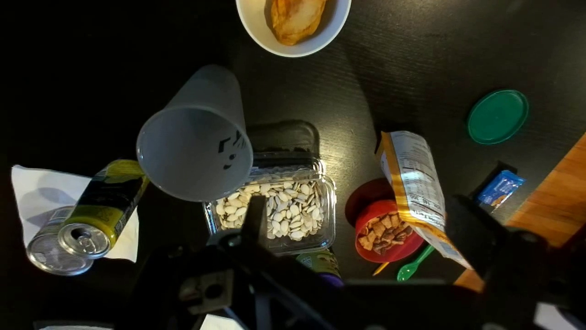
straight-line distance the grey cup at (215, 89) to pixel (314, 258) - 14.1 inches.
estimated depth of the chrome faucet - Chrome faucet not found.
